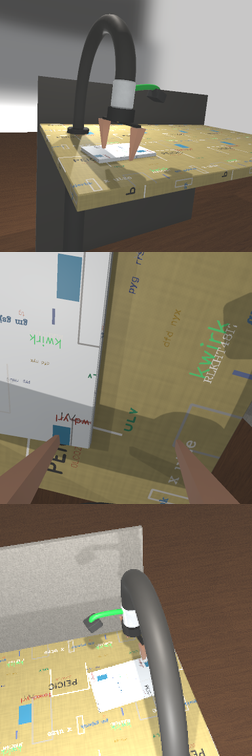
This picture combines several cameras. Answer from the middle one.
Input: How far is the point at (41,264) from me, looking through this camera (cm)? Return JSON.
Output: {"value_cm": 13.3}
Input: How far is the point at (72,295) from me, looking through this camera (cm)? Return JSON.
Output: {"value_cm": 13.9}
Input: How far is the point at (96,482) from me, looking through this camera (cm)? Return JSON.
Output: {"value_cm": 21.2}
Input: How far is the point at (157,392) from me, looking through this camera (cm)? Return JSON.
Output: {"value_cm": 17.1}
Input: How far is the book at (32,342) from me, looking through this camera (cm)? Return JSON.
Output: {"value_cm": 15.3}
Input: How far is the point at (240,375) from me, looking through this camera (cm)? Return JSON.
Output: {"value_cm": 16.1}
